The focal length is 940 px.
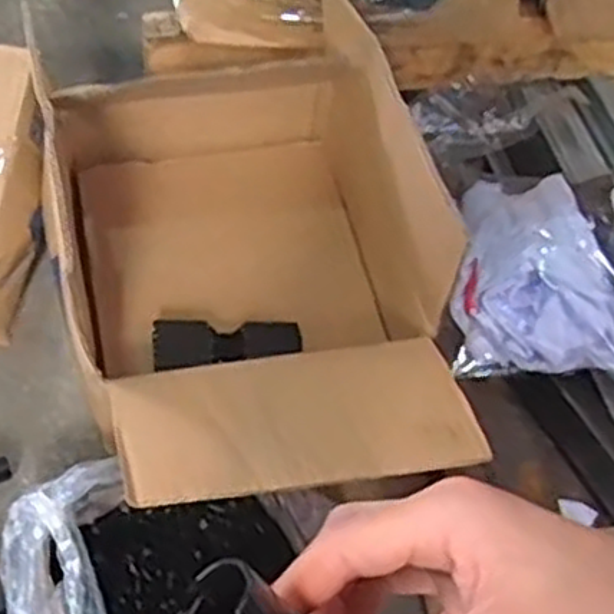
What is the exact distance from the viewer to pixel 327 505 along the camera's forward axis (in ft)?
2.544

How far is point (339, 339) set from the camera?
2.903 feet

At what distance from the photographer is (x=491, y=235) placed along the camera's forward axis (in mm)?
870

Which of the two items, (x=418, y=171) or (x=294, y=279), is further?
(x=294, y=279)

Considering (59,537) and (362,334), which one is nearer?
(59,537)

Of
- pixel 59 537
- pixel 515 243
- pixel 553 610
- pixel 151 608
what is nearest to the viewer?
pixel 553 610

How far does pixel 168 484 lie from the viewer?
635mm

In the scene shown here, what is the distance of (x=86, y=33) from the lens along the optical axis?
1.109 m

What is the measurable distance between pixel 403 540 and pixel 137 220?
71.2cm

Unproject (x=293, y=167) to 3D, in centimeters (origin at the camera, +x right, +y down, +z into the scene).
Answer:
(-1.5, -14.7, 99.1)

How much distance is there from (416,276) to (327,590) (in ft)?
1.650

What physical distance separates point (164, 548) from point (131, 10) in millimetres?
676

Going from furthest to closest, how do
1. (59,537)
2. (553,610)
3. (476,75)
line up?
(476,75)
(59,537)
(553,610)

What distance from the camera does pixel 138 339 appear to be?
2.834 feet

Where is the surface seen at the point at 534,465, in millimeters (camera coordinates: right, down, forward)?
(209, 147, 902)

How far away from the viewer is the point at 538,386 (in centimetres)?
90.4

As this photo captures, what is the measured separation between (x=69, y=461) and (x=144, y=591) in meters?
0.139

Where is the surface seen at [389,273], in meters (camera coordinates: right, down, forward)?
(0.074, -0.031, 0.870)

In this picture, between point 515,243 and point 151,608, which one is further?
point 515,243

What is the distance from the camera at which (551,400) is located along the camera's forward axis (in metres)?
0.894

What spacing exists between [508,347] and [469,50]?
0.322 meters

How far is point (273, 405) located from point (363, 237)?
266 millimetres

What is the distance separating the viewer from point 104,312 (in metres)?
0.874
